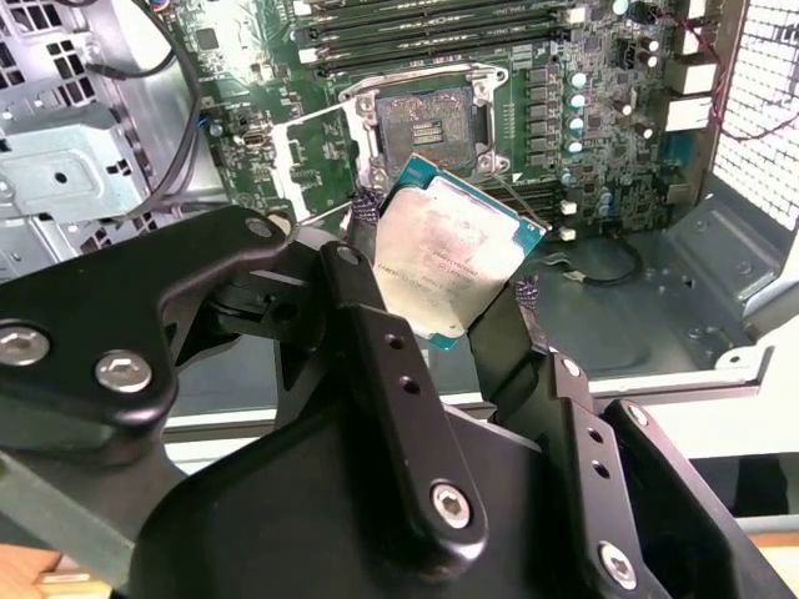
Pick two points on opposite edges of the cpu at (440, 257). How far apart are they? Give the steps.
True size ≈ 4.1 cm
Edge pixels: (379, 221), (498, 291)
Size in the image = √((498 − 379)² + (291 − 221)²) = 138 px
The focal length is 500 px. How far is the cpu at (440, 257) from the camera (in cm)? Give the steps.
Depth = focal length × true size ÷ size in the image = 500 × 4.1 ÷ 138 = 14.9 cm
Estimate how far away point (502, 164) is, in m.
0.326
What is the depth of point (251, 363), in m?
0.295
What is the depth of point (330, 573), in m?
0.056
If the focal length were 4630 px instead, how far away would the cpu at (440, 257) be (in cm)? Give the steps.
Depth = focal length × true size ÷ size in the image = 4630 × 4.1 ÷ 138 = 137.6 cm
